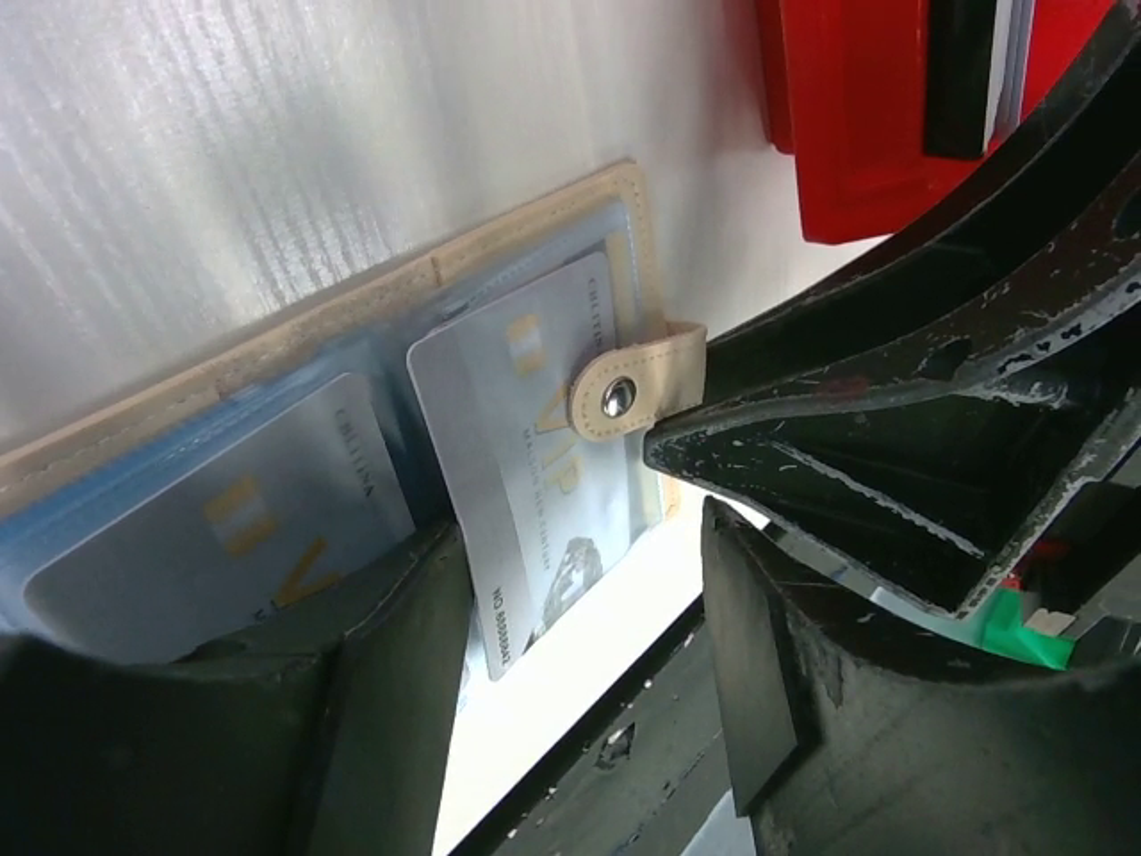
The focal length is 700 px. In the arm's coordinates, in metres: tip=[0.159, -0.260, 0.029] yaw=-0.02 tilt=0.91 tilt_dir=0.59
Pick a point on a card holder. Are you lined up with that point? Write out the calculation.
Card holder: at (172, 518)
Spot straight below the gripper: (545, 499)
Offset right in the image ≈ -0.073 m
Offset up in the image ≈ 0.026 m (as if seen from straight overhead; perspective puts the point's pixel below the landing spot)
Image right, in the arm's axes = (cos(yaw), sin(yaw)) = (cos(-0.02), sin(-0.02)) = (1.000, -0.020)
Image up, in the arm's axes = (-sin(yaw), cos(yaw)) = (0.020, 1.000)
Move = offset right × image right + offset up × image up = -0.073 × (1.000, -0.020) + 0.026 × (0.020, 1.000) = (-0.072, 0.027) m
Goal = tip + move = (0.159, -0.260) + (-0.072, 0.027) = (0.087, -0.233) m
Distance to move = √((-0.072)² + 0.027²) = 0.077 m
Lined up (within 0.02 m)? 0.077 ≥ 0.02, so no
